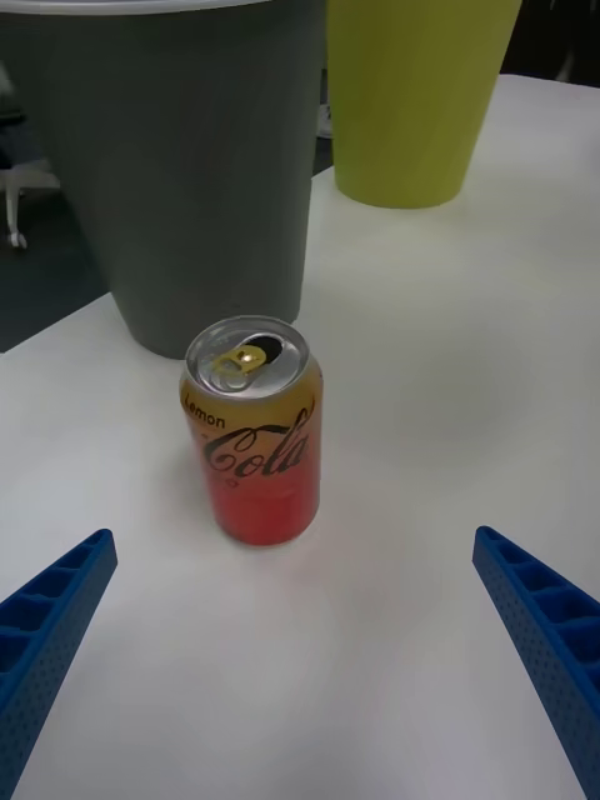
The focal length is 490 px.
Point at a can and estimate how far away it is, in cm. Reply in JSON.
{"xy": [253, 406], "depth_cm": 20.2}
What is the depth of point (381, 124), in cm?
49.7
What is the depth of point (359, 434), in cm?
34.3
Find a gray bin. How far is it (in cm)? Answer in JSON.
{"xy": [190, 168], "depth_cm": 27.4}
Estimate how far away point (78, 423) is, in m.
0.354
